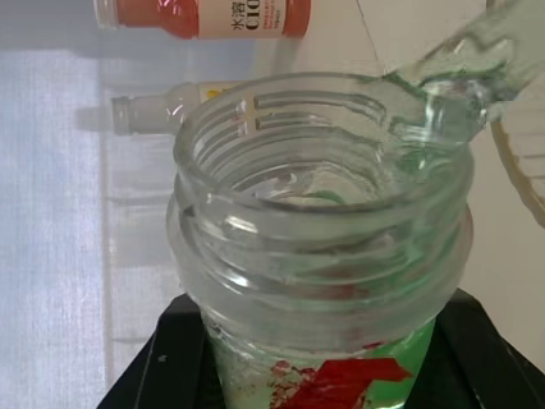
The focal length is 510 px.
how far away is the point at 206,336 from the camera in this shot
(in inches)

3

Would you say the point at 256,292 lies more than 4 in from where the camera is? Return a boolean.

False

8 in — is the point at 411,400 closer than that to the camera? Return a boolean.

True

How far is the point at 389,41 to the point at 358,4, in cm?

7

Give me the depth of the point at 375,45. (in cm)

35

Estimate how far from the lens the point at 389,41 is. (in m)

0.33

